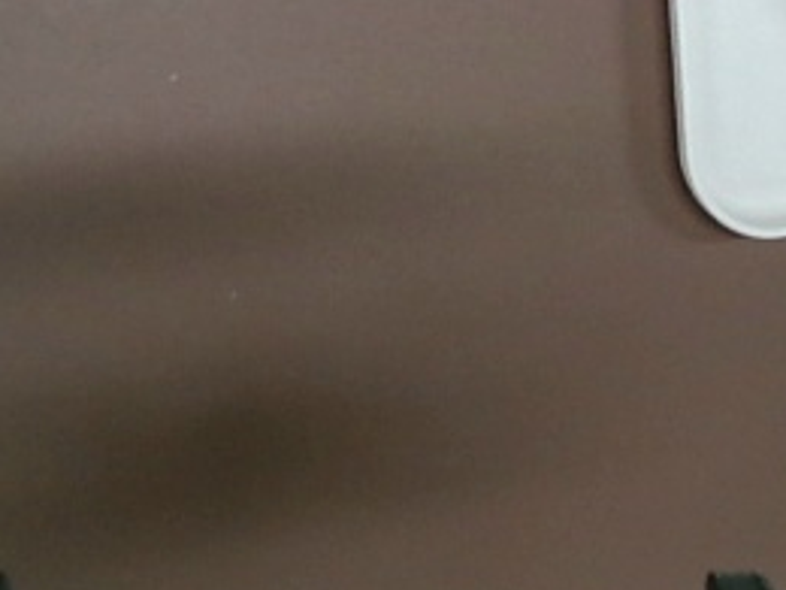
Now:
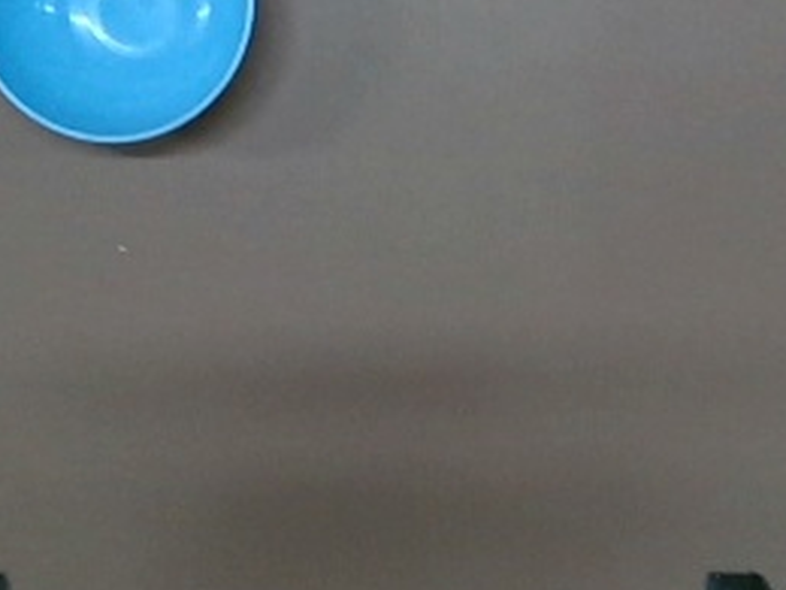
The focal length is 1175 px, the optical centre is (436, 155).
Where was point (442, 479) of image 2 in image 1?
out of view
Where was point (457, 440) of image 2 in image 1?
out of view
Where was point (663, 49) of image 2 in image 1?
[93, 281]
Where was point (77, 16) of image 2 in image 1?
out of view
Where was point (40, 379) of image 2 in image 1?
out of view
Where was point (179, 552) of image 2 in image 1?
out of view
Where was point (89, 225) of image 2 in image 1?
out of view
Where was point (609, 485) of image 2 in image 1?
out of view
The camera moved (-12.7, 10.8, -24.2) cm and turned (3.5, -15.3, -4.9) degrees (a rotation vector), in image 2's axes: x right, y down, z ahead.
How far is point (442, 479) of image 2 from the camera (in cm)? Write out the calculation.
In image 1: out of view, so can't triangulate
Estimated depth ≈ 61.3 cm
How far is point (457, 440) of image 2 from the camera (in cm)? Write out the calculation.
In image 1: out of view, so can't triangulate
Estimated depth ≈ 61.2 cm
